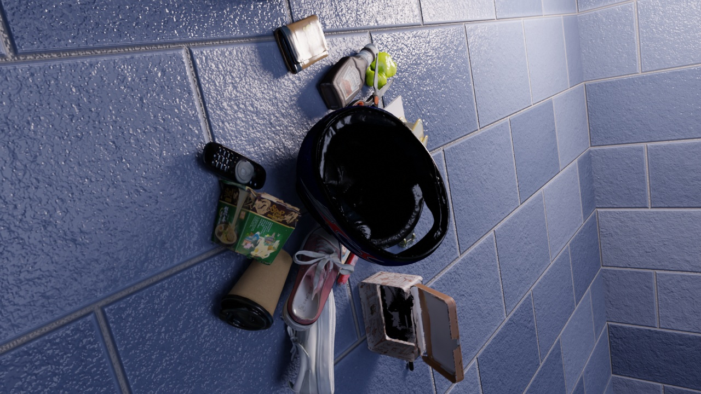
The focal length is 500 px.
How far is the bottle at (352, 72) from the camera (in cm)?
108.2
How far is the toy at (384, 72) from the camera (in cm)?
117.0
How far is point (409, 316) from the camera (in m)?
1.24
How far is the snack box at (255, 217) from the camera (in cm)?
83.7
